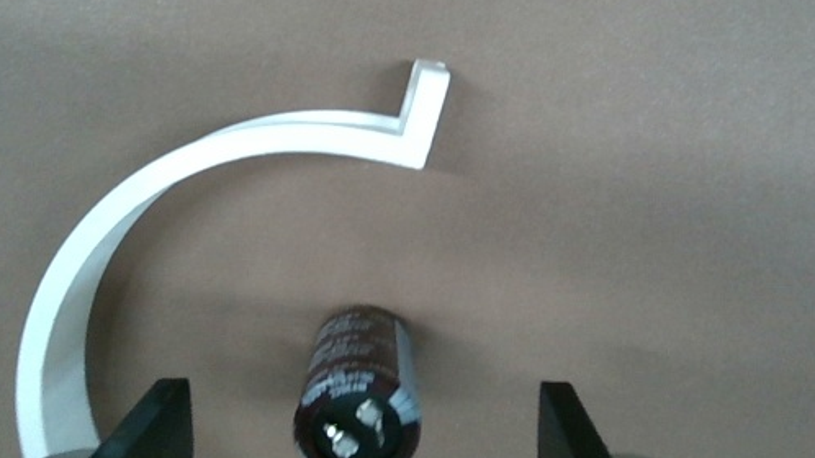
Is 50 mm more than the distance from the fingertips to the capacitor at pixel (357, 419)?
yes
